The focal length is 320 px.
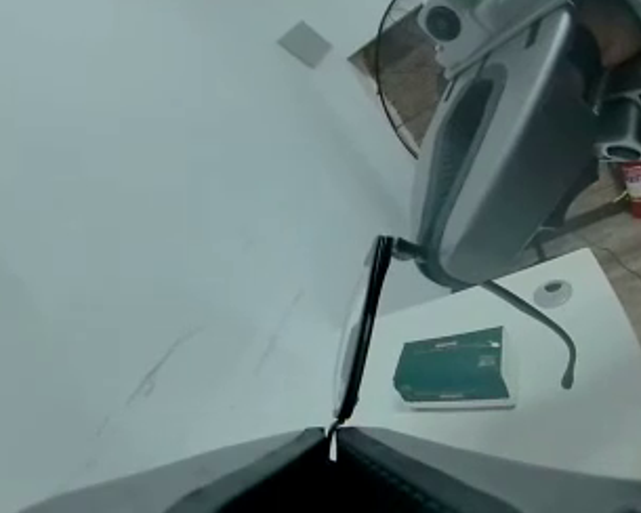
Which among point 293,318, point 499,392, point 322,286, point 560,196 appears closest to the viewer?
point 560,196

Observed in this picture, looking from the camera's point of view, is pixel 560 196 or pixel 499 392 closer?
pixel 560 196

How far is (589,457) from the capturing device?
0.246 metres

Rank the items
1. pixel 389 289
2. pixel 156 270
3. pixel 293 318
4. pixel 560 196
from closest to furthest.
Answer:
pixel 560 196
pixel 156 270
pixel 293 318
pixel 389 289

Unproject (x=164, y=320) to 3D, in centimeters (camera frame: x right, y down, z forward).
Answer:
(-26.4, 10.7, 50.0)

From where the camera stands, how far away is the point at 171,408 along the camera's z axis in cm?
44.8

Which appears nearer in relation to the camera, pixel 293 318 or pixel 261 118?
pixel 293 318

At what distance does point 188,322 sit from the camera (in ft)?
1.744

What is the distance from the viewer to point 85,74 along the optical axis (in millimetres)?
526

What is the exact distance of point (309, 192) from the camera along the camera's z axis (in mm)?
1009

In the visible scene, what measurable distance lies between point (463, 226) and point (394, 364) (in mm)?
524

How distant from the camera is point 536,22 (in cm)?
8.7

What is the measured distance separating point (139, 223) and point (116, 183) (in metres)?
0.088

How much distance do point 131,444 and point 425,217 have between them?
0.498 m

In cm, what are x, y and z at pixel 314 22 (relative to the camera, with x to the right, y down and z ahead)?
(-3.1, -108.0, 128.2)

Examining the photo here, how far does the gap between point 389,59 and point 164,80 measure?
3.821 ft

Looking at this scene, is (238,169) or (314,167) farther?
(314,167)

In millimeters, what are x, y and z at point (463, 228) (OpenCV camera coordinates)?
(48, -10, 101)

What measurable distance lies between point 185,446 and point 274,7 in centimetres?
169.5

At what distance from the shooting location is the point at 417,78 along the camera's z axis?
143.7 centimetres

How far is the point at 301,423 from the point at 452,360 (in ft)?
1.264

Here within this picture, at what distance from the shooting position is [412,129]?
61.17 inches

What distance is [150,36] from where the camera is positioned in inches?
27.82
